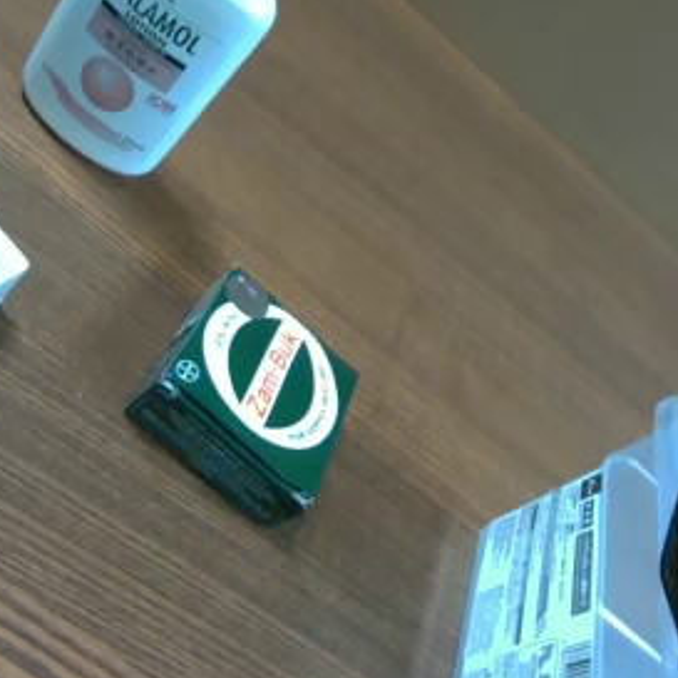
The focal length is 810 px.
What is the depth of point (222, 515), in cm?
25.7
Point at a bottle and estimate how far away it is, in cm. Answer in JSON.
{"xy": [162, 18], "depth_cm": 26.0}
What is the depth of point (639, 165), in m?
0.621
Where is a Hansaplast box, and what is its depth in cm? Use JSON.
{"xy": [244, 398], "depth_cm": 25.3}
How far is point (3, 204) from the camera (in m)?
0.274
